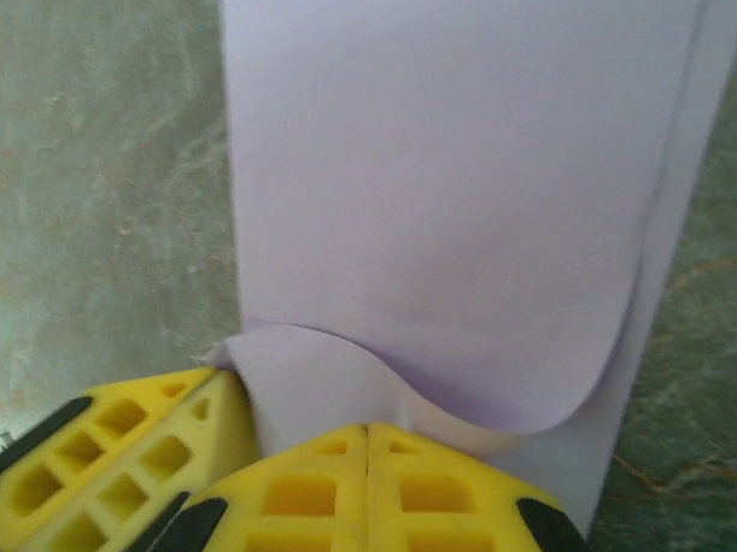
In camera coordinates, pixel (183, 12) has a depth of 5.5 in.
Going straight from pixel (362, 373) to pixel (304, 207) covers 1.6 in.
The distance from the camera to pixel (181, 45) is 5.7 in.
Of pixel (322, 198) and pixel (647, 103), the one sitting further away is pixel (322, 198).
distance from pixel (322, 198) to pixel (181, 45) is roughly 3.2 in
